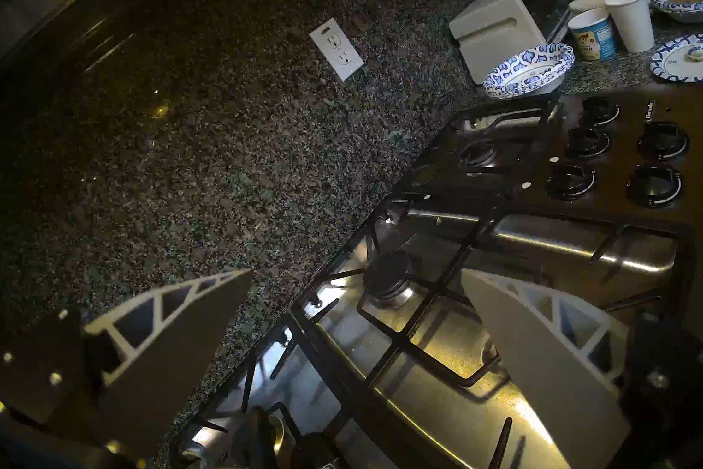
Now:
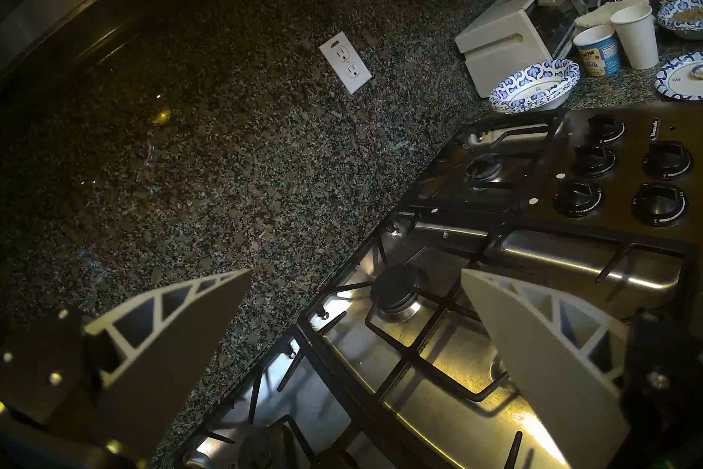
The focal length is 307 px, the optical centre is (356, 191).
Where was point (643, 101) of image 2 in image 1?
[639, 83]
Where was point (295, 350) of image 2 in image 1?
[288, 338]
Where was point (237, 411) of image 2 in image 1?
[231, 400]
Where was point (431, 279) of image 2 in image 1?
[423, 265]
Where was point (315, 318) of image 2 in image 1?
[309, 306]
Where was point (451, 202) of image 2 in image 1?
[444, 188]
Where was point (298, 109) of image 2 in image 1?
[289, 97]
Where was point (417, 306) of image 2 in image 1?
[409, 292]
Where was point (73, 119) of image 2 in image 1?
[64, 111]
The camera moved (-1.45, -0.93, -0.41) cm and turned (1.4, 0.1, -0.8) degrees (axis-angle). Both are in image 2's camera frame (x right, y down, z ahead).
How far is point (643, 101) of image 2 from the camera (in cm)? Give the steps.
Match in image 1: (639, 83)
Lens distortion: too large to triangulate
Depth ~ 43.4 cm
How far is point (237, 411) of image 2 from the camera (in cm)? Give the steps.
Match in image 1: (231, 400)
Lens distortion: too large to triangulate
Depth ~ 43.1 cm
